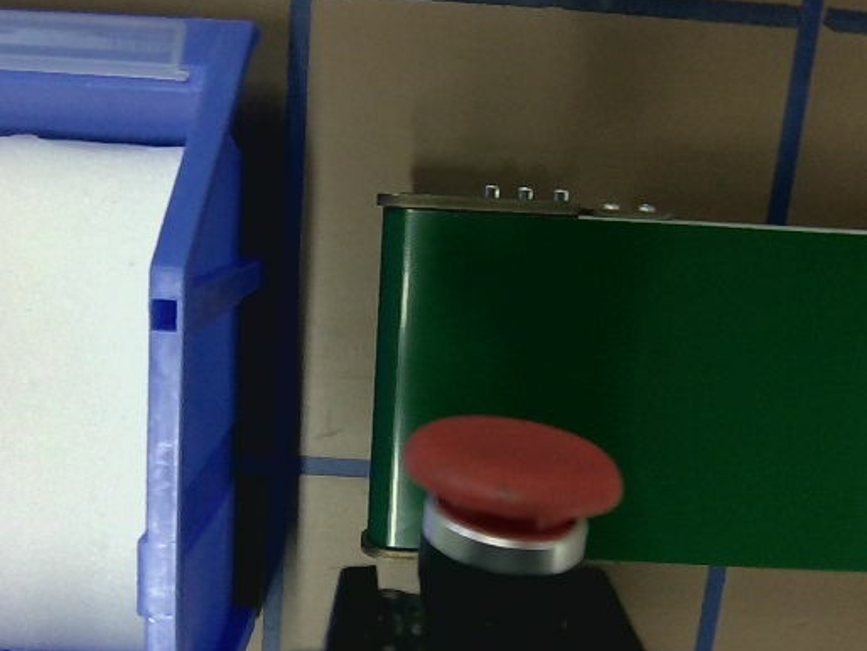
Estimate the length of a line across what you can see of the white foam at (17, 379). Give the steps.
Actual size ~ 25.6 cm
Edge pixels: (4, 646), (30, 137)
Size in pixels = sqrt((30 - 4)**2 + (646 - 137)**2) = 510 px
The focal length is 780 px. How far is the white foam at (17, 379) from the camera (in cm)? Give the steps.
Depth = focal length * actual size / size in pixels = 780 * 25.6 / 510 = 39.2 cm
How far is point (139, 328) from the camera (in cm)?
36.9
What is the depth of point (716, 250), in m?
0.323
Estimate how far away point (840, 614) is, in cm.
43.1
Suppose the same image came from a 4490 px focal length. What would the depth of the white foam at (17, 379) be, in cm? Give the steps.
Depth = focal length * actual size / size in pixels = 4490 * 25.6 / 510 = 225.4 cm
